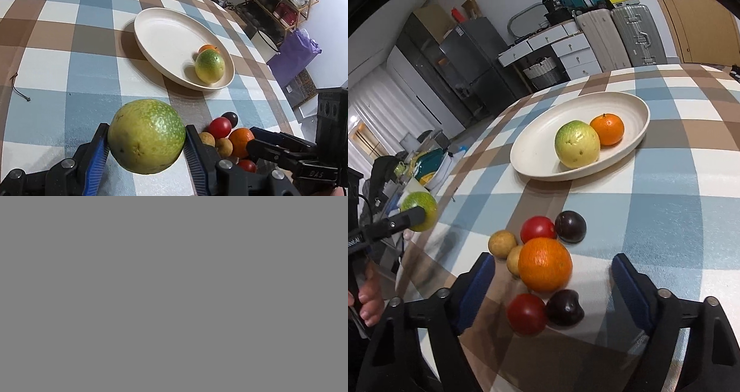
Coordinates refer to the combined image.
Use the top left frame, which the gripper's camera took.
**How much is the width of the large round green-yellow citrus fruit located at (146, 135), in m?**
About 0.045 m

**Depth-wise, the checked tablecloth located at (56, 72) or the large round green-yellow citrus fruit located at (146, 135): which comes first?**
The large round green-yellow citrus fruit

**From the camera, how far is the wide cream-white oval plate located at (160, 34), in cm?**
About 32.7 cm

